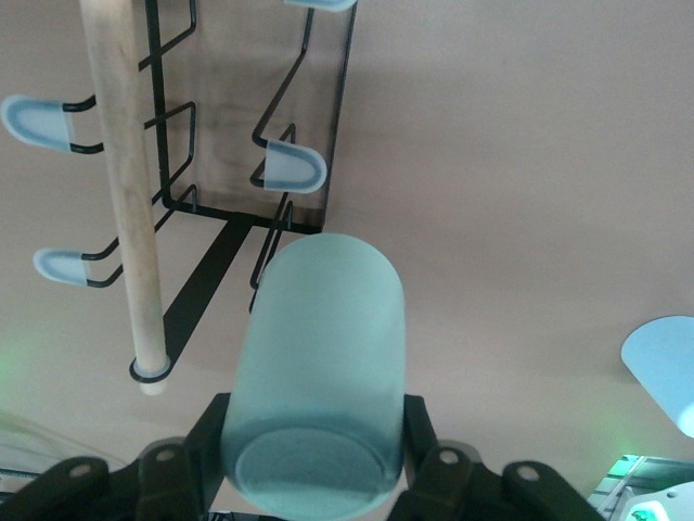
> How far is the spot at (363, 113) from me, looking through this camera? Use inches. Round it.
Roughly 12 inches
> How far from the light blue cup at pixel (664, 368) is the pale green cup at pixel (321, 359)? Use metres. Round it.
Roughly 0.36 metres
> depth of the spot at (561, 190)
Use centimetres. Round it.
Roughly 32 centimetres
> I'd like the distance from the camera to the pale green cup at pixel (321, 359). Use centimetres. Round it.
Roughly 13 centimetres
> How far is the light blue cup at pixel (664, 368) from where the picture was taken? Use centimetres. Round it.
Roughly 35 centimetres
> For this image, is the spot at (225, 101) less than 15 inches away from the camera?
Yes
